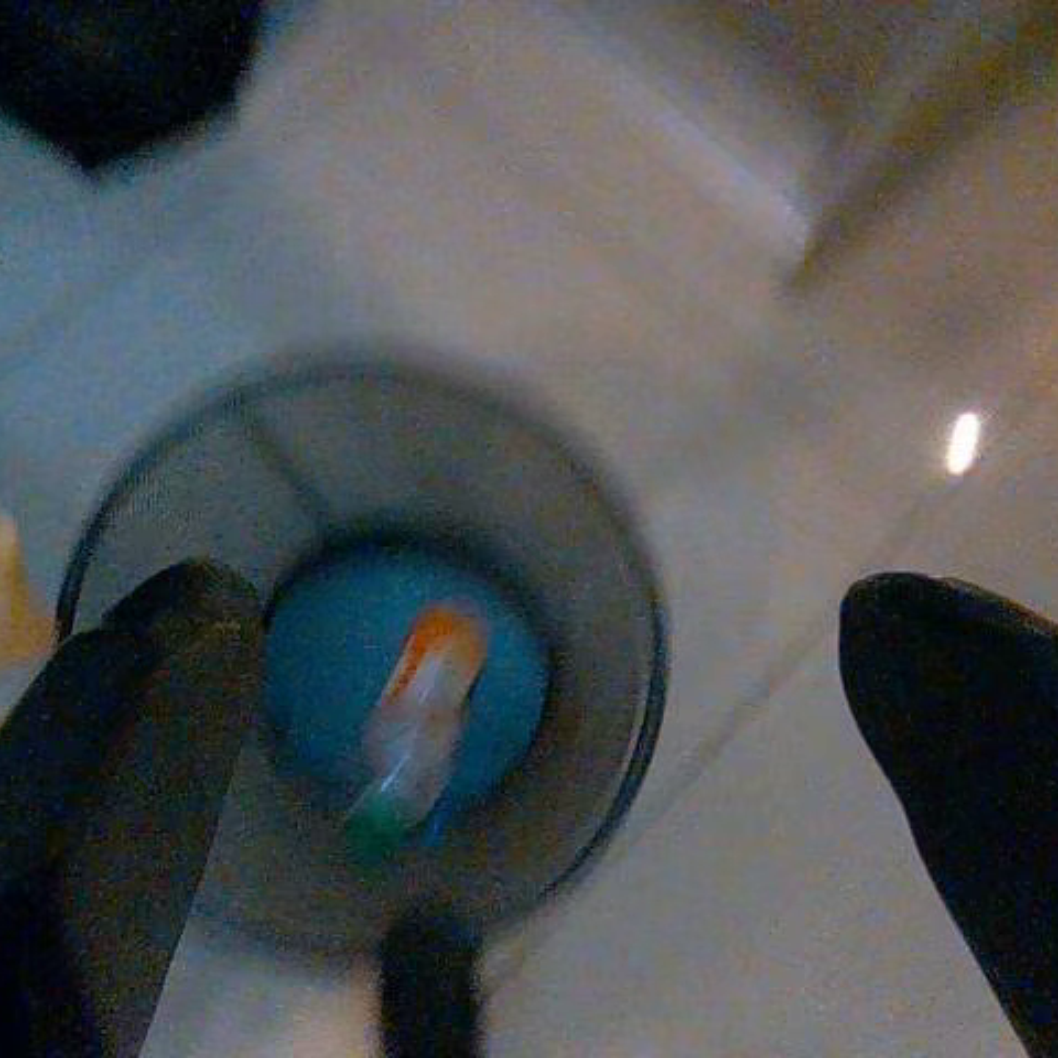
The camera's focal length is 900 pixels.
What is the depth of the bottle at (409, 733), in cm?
56.4
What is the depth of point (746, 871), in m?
0.58
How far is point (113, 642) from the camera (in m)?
0.08
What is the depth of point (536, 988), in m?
0.55
